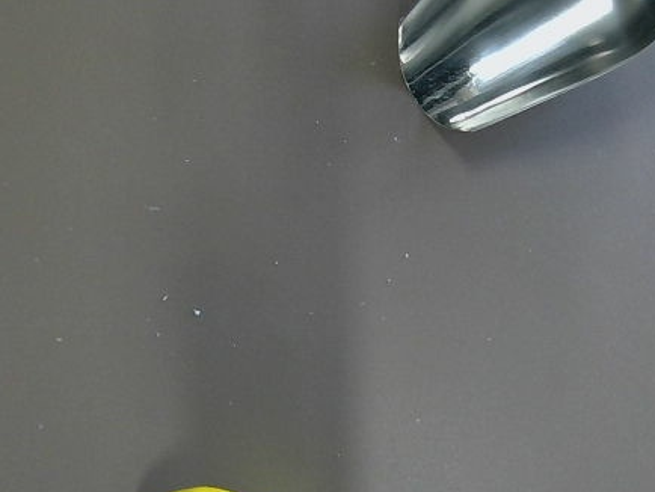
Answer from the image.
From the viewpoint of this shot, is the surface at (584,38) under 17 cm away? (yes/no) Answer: no
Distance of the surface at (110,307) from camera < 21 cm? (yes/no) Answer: no
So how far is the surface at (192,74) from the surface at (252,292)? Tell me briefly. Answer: ~12.6 cm
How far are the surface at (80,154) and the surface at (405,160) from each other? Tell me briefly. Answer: About 18.3 cm, straight-line.
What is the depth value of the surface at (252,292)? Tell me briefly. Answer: 38.9 cm.
